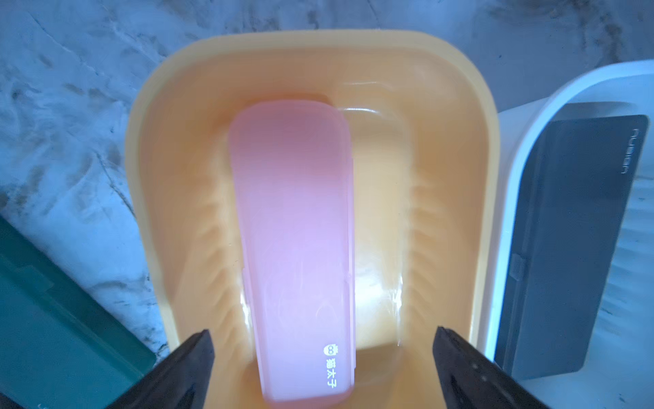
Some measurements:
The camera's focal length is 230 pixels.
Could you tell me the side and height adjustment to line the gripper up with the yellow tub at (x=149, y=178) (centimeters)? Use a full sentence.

To point right at the yellow tub, I need to shift 7.5 cm to the left and 5.6 cm up.

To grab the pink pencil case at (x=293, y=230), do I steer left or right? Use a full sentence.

Relative to the end effector, the pink pencil case falls on the left.

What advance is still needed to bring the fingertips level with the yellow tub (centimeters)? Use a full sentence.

The forward offset of the yellow tub from the gripper's fingertips along the approach axis is 3.2 cm.

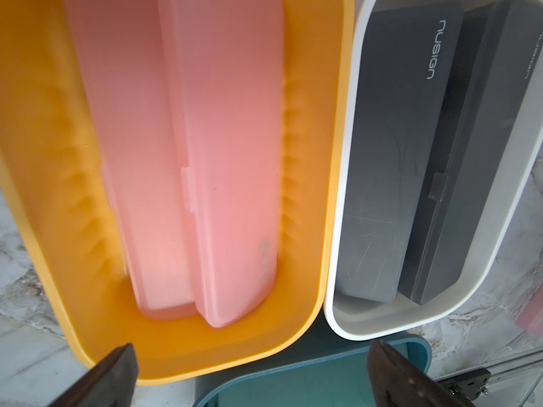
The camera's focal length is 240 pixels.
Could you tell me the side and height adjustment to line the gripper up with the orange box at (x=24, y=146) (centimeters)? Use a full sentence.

To point right at the orange box at (x=24, y=146), I need to shift 11.1 cm to the left and 6.5 cm up.

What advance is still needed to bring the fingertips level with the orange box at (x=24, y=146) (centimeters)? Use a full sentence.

The forward offset of the orange box at (x=24, y=146) from the gripper's fingertips along the approach axis is 5.7 cm.

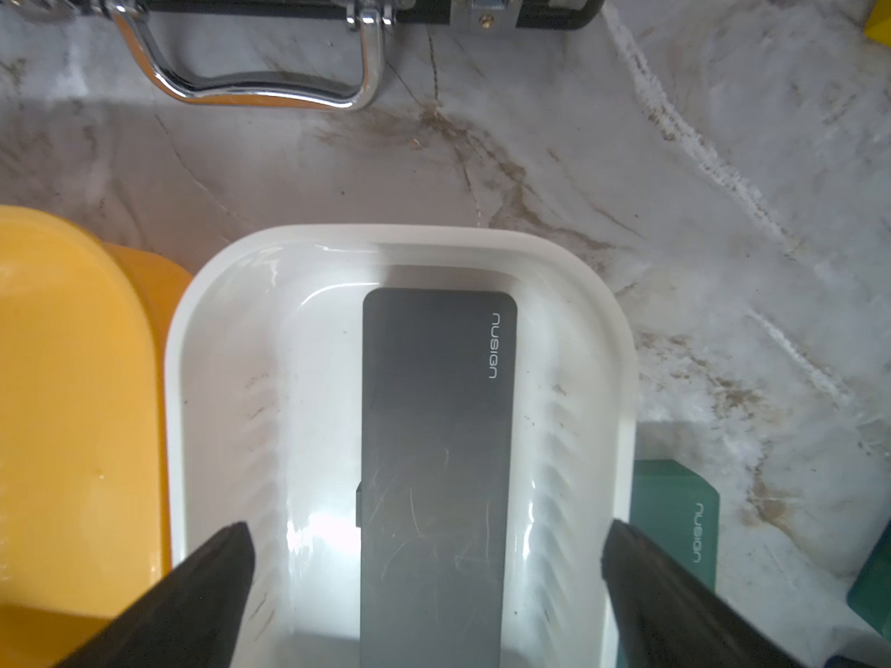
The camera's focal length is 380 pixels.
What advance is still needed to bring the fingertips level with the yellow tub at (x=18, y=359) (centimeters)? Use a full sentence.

The forward offset of the yellow tub at (x=18, y=359) from the gripper's fingertips along the approach axis is 10.4 cm.

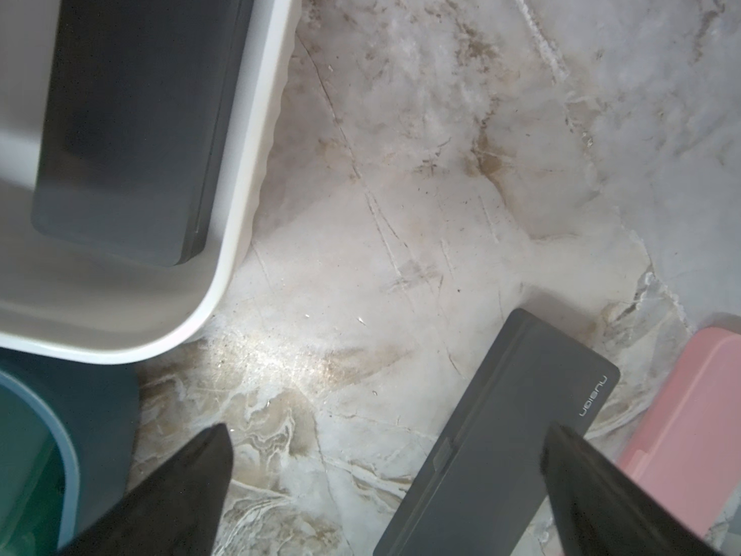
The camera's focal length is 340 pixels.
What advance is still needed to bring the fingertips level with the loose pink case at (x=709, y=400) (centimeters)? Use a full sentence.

The forward offset of the loose pink case at (x=709, y=400) from the gripper's fingertips along the approach axis is 10.0 cm.

